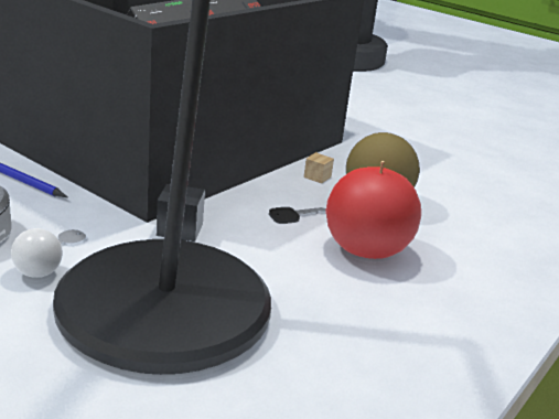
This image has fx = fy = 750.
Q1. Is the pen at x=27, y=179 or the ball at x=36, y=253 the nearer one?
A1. The ball

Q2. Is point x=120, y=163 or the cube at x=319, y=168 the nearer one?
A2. Point x=120, y=163

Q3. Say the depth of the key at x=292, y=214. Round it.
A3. ~0.69 metres

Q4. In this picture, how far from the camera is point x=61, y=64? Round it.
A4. ~0.67 metres

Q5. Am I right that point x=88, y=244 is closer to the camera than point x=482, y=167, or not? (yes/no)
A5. Yes

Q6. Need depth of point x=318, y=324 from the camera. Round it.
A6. ~0.55 metres

